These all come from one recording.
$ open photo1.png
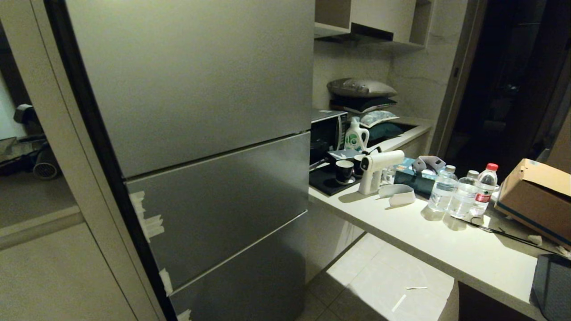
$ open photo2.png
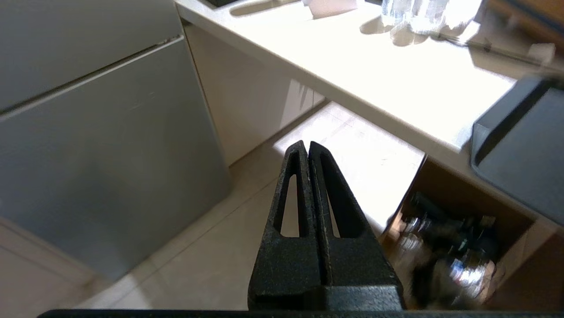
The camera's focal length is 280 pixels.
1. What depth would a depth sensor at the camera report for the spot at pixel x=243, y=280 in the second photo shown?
Roughly 114.1 centimetres.
